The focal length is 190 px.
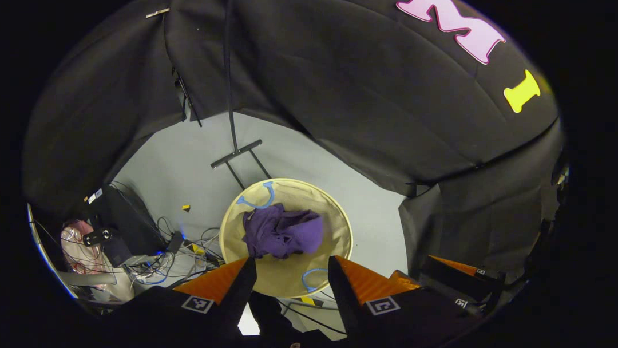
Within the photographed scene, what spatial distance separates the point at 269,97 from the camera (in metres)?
0.810

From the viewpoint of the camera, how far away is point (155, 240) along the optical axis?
519mm

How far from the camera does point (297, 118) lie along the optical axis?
89.3 cm

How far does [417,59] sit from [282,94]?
60.3cm

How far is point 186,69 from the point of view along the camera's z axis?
609mm

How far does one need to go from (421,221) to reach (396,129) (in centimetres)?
60.3

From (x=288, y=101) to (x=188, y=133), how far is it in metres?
0.676

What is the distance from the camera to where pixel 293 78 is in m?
0.655

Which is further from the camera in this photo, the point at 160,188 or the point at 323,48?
the point at 160,188

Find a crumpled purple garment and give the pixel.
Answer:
[283,232]

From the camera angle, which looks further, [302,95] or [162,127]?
[162,127]

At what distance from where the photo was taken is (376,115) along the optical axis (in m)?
0.675

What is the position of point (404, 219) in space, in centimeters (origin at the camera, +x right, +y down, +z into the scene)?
(58.7, 30.8, 97.3)

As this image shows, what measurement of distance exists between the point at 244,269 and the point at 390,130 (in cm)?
75.6

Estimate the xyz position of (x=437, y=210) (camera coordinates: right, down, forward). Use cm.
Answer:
(67.3, 21.1, 76.3)

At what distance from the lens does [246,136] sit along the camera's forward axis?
0.999m

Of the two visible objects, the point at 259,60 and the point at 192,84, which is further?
the point at 192,84

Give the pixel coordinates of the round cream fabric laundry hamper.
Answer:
(343, 227)

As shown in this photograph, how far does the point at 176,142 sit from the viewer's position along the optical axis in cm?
90.2
